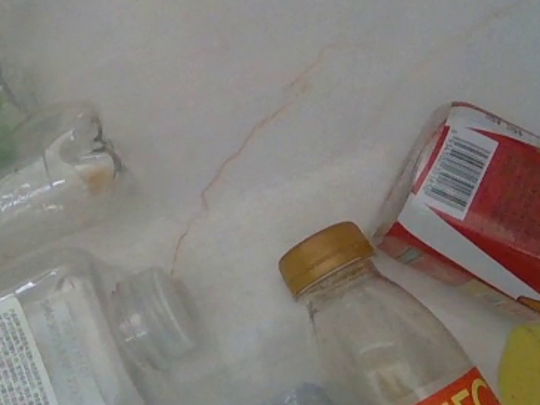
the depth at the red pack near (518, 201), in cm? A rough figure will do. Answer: The camera is 23 cm from the red pack near (518, 201).
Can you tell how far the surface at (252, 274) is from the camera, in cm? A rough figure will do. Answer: Approximately 29 cm.
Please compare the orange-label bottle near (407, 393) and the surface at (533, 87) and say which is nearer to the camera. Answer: Closer: the orange-label bottle near (407, 393)
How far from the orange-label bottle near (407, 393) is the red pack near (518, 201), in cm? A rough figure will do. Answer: I'd say 8 cm.
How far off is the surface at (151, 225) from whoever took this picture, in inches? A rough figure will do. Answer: Roughly 12 in.
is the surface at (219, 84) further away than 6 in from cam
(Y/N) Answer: Y
